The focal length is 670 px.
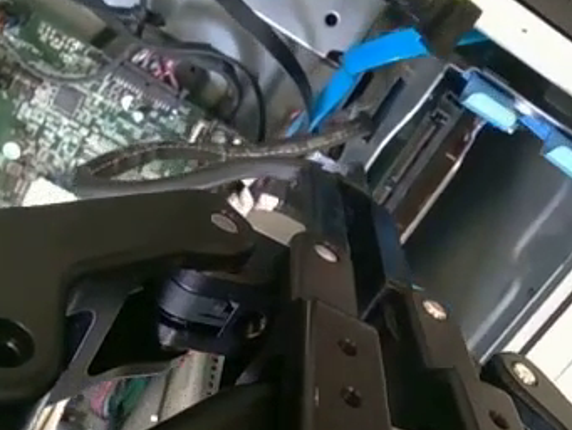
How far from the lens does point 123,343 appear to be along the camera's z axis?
10.5 centimetres

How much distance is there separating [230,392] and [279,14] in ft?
0.574

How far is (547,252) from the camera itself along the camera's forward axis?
22.0 centimetres

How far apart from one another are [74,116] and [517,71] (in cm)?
22.0

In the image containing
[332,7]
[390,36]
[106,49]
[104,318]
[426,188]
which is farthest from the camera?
[106,49]

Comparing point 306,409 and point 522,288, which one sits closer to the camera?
point 306,409

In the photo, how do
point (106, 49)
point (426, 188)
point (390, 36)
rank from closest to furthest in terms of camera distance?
point (390, 36) < point (426, 188) < point (106, 49)

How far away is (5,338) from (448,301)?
211 millimetres

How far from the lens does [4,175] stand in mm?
341

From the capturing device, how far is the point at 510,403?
99 mm

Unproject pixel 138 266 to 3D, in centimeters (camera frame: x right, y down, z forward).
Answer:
(-2.1, 0.7, 9.5)

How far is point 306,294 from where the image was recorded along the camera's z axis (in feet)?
0.338

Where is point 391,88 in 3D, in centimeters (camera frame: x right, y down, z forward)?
(3.7, -4.4, 23.1)

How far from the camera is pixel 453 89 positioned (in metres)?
0.196

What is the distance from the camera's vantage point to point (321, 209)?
0.140 metres

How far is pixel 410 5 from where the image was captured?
15.3 cm

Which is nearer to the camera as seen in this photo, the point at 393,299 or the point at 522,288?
the point at 393,299

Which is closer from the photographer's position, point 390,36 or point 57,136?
point 390,36

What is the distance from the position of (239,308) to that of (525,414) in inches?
2.01

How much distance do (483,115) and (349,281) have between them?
9.4cm

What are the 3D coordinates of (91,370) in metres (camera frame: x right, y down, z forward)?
(-0.030, 0.024, 0.102)

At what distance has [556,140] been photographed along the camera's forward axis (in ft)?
0.633

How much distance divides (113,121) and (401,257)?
225 mm
